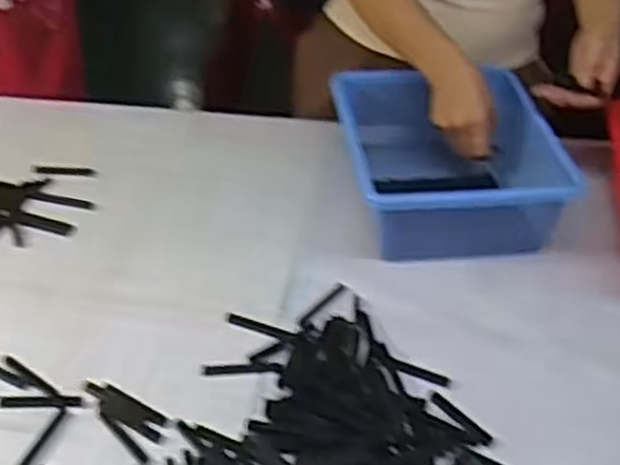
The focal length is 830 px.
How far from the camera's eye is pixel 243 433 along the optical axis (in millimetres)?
728

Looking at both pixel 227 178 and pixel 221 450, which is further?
pixel 227 178

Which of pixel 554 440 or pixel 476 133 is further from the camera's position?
pixel 476 133

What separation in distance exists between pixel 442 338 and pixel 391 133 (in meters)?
0.334

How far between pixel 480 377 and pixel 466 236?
0.615 ft

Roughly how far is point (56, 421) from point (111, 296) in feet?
0.598

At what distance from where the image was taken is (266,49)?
76.21 inches

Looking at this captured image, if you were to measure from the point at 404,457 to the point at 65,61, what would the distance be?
89.8cm

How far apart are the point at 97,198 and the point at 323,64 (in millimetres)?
391

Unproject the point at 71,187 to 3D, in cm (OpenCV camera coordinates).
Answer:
(-30.6, -5.6, 108.1)

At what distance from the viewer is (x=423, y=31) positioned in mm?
1049

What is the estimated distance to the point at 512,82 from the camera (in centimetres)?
109.0

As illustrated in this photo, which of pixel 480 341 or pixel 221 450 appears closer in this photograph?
pixel 221 450

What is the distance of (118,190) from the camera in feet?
3.549

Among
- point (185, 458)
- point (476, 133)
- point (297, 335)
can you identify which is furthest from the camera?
point (476, 133)

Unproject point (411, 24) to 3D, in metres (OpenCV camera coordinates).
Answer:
(0.126, -0.257, 1.058)

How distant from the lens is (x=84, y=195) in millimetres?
1072

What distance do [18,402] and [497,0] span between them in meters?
0.785

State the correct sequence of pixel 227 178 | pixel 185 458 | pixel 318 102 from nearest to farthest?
1. pixel 185 458
2. pixel 227 178
3. pixel 318 102

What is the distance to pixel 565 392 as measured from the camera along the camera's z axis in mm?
797

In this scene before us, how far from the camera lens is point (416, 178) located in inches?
43.93

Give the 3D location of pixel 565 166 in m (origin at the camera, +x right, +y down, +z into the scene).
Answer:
(0.282, -0.072, 0.923)

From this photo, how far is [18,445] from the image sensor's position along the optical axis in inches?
28.54
